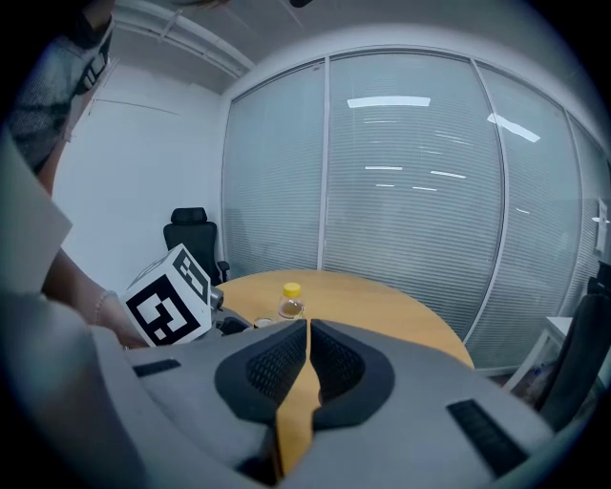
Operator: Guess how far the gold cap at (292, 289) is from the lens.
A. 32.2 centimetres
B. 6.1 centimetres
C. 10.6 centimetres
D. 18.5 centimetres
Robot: A
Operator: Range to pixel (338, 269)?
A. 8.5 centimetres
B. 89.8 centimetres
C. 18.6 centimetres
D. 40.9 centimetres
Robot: B
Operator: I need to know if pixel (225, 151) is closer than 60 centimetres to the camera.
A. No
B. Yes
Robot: A
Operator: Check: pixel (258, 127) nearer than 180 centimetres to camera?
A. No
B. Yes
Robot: B
